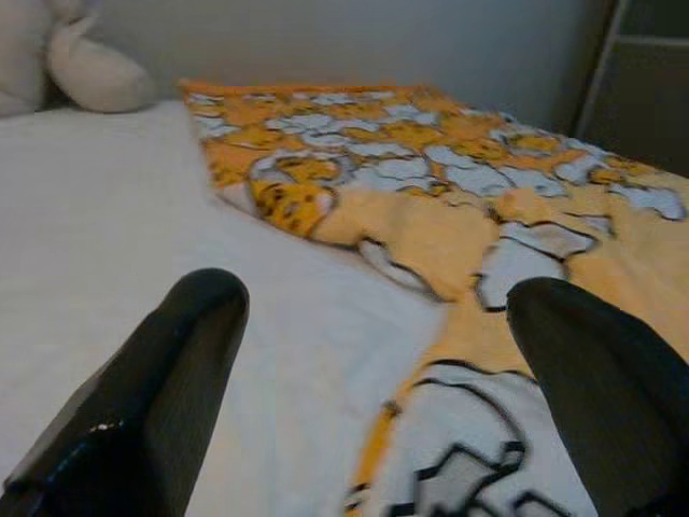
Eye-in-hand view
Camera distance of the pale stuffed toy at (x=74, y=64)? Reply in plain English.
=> 91.7 centimeters, roughly.
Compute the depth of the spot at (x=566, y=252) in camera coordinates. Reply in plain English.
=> Looks like 42.6 centimeters.
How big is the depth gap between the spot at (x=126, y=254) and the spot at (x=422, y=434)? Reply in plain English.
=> By about 20.1 centimeters.
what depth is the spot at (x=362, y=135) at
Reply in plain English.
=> About 88.9 centimeters.
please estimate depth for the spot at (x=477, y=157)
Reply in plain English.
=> Roughly 79.9 centimeters.
